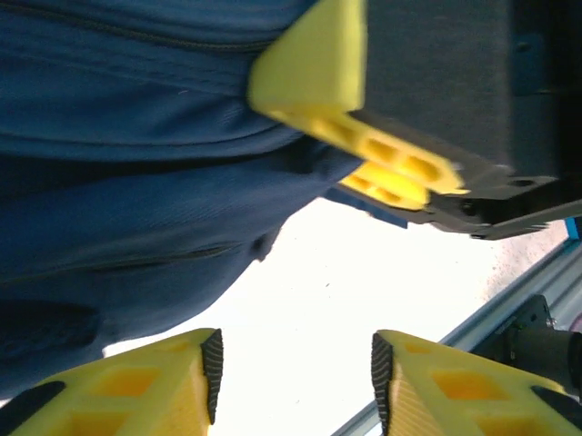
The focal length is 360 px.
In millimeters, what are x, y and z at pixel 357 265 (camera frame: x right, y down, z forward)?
(58, 39, 295)

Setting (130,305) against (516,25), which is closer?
(516,25)

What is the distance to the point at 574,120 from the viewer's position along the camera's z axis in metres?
0.084

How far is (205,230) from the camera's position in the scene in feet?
0.370

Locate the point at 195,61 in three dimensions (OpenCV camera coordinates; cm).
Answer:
(-2.6, -4.4, 9.9)

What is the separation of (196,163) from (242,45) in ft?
0.120

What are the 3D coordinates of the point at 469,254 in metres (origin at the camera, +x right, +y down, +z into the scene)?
(0.200, 0.040, 0.390)

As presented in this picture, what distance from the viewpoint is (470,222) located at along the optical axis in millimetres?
125

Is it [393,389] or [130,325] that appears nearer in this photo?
[393,389]

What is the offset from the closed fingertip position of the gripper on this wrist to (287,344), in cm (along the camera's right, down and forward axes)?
(-0.2, 5.4, 15.6)

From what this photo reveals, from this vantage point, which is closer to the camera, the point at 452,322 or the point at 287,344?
the point at 287,344

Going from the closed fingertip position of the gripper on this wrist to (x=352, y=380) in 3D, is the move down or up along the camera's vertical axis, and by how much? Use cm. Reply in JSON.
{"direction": "down", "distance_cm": 9.2}

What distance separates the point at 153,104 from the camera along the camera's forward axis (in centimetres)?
9.6

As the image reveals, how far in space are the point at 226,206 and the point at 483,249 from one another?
1.270ft

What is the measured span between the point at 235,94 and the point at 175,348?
2.91 inches

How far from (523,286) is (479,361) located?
46.5 cm

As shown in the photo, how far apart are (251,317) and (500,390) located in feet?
0.611

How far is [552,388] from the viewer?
63 mm

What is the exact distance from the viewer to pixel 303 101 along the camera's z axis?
9.1cm

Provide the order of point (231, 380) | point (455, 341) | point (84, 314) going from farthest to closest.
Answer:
point (455, 341), point (231, 380), point (84, 314)

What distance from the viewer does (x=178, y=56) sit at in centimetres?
9.5

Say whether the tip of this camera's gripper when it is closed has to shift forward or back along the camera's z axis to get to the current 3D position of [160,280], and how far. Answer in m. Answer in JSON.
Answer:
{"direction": "forward", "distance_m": 0.039}

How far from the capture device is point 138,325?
0.463 feet

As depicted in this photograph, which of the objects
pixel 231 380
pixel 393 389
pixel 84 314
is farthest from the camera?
pixel 231 380

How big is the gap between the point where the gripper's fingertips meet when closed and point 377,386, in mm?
24

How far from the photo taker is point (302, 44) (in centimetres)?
9.4

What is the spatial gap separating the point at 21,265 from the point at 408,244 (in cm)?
30.2
